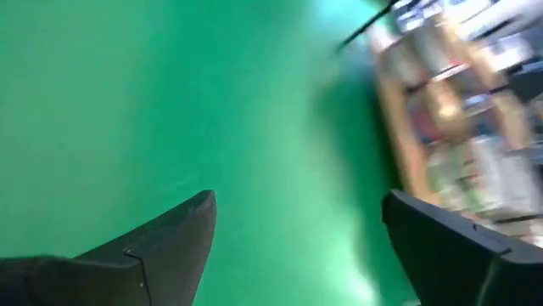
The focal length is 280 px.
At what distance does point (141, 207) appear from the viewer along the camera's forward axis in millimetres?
181

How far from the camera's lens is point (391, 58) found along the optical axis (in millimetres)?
383

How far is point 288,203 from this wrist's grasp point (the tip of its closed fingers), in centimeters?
15.1

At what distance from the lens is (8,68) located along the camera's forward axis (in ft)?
0.541

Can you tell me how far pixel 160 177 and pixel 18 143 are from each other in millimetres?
80

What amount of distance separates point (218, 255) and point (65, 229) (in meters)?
0.095

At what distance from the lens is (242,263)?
0.684ft

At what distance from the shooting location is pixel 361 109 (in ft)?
1.339

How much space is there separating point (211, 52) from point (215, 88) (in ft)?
0.140

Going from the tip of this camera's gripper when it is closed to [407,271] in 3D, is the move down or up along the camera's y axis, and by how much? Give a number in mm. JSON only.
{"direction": "down", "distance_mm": 21}

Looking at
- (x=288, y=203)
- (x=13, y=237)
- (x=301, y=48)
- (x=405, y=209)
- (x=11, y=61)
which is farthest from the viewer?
(x=301, y=48)

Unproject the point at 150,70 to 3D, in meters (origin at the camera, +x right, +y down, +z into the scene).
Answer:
(-0.102, -0.068, 0.222)

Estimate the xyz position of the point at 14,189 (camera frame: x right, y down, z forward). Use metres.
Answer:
(-0.141, 0.019, 0.147)

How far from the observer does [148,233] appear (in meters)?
0.069

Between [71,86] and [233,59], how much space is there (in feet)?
0.487

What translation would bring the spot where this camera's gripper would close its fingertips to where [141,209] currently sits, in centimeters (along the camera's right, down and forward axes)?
(-9.9, 1.8, 7.1)

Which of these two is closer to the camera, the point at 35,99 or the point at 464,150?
the point at 35,99

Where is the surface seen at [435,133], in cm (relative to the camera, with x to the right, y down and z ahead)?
(19.9, -2.4, 33.9)

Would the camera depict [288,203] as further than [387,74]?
No

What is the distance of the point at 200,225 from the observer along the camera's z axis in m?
0.089

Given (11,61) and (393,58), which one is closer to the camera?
(11,61)

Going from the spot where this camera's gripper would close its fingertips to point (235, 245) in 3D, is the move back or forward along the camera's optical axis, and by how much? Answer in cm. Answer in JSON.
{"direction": "forward", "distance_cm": 10.2}

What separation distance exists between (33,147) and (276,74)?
230mm

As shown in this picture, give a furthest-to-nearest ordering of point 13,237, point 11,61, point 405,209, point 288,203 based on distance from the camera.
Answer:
1. point 288,203
2. point 11,61
3. point 13,237
4. point 405,209

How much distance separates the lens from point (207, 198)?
96mm

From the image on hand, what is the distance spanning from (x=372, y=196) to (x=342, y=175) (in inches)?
2.13

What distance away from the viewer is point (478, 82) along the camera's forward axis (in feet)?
1.290
